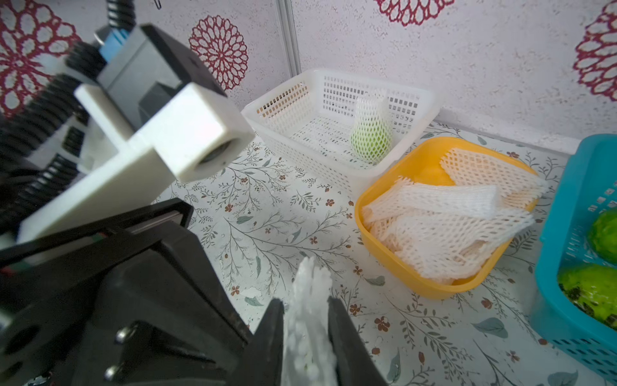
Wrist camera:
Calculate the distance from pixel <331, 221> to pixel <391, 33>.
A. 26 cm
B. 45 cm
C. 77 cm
B. 45 cm
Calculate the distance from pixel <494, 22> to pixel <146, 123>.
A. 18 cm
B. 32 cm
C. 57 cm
C. 57 cm
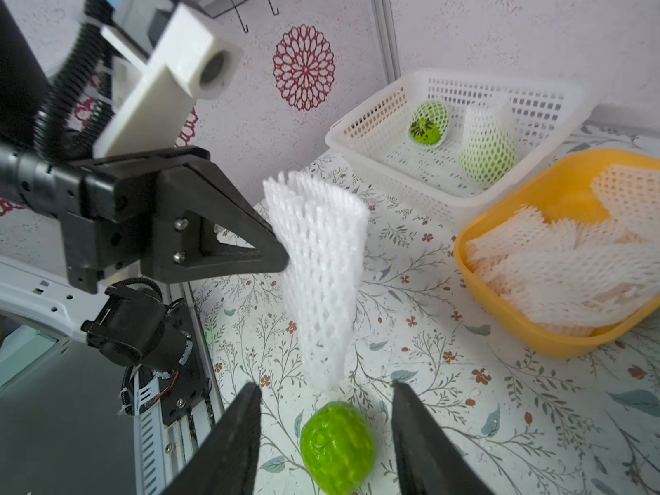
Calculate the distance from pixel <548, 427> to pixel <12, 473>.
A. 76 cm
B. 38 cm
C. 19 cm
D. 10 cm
A. 76 cm
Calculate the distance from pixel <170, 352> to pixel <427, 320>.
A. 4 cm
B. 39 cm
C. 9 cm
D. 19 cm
B. 39 cm
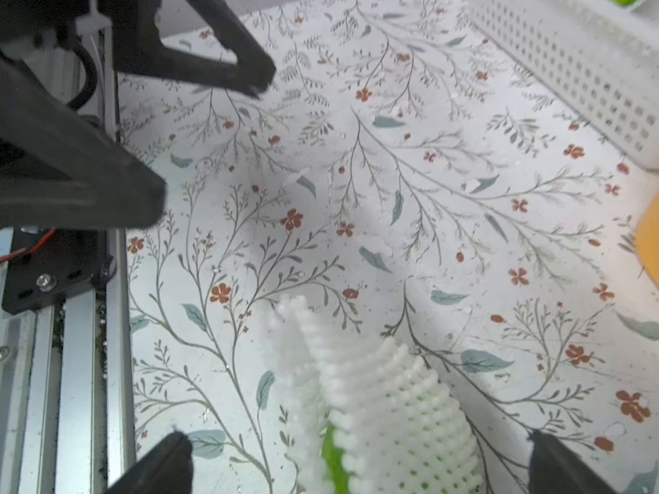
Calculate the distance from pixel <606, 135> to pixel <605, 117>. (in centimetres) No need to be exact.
3 cm
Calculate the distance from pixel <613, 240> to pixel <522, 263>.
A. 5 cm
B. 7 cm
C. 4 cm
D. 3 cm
B. 7 cm
